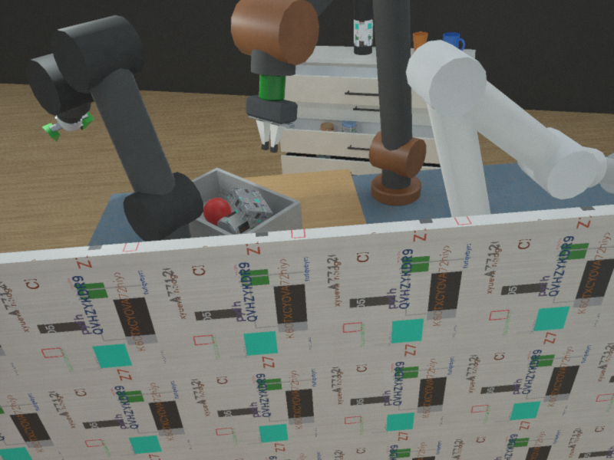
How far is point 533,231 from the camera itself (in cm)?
60.1

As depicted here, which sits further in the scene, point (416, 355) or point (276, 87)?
point (276, 87)

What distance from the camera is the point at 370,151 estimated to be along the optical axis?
52.39 inches

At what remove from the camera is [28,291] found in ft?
1.97

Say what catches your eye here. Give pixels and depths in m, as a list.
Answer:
- box (249, 205): 1.205 m

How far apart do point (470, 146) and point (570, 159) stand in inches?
5.62

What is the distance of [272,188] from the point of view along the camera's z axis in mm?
1462

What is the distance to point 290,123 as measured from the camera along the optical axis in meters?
0.91

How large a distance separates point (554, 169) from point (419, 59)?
0.819 ft

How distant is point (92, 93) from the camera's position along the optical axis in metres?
0.96

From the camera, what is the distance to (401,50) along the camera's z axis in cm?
112.7

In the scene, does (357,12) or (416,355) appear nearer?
(416,355)

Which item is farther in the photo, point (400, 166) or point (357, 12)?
point (357, 12)

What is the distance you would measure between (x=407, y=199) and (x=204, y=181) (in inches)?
20.75

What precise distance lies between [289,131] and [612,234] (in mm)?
2083

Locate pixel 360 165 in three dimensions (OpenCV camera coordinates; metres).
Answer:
(0.260, -0.316, 2.576)

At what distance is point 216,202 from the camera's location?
1.27 metres

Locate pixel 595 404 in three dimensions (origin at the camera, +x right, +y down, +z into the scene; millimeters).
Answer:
(430, 261, 790)
